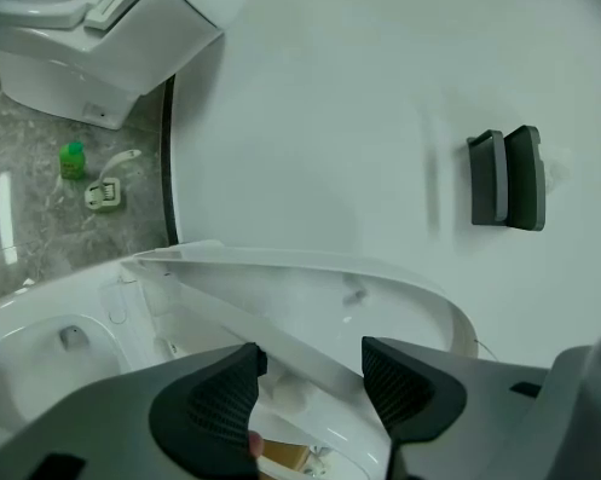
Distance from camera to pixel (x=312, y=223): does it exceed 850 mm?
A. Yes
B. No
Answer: B
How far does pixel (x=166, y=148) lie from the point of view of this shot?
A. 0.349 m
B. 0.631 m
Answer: B
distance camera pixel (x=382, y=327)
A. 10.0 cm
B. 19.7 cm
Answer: B
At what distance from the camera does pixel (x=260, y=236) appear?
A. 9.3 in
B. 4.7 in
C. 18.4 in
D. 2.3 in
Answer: C
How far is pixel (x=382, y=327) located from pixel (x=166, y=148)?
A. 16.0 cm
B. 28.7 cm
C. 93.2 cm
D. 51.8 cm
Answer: C
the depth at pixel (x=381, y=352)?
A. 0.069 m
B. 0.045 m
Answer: A
